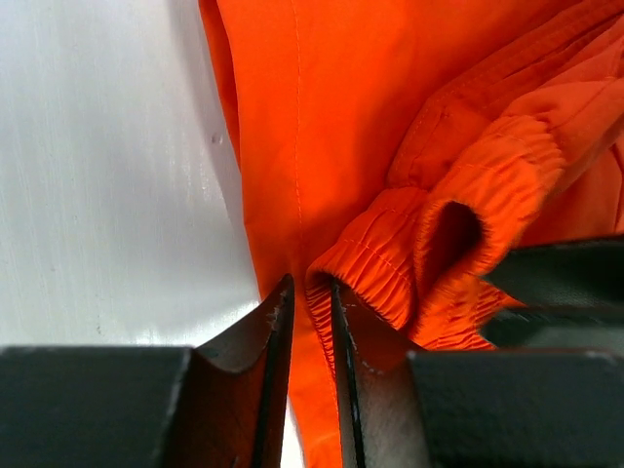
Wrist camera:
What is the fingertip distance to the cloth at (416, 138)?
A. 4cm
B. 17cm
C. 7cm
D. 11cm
C.
